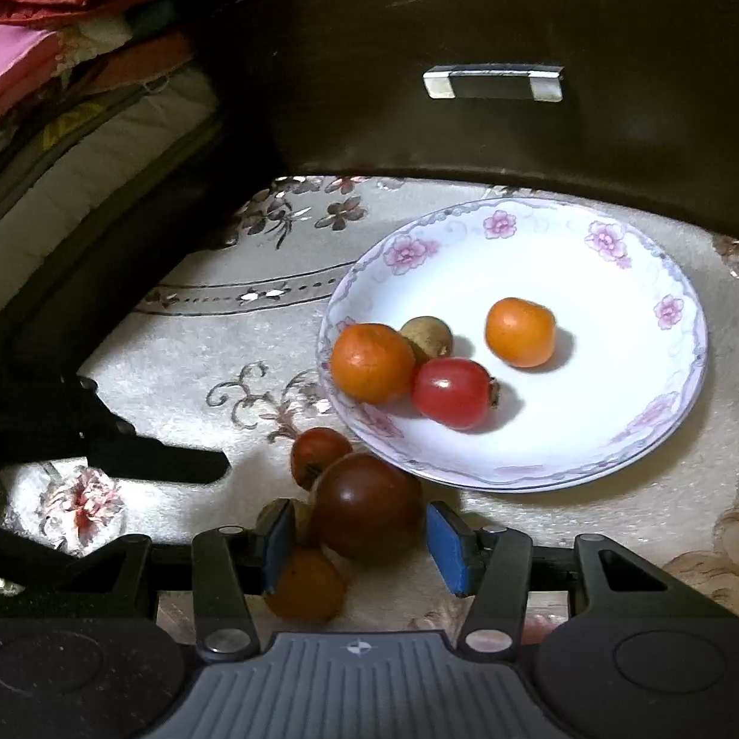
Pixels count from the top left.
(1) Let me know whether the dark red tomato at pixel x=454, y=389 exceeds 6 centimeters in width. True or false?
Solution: false
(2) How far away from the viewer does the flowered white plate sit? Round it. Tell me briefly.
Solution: Roughly 17 centimeters.
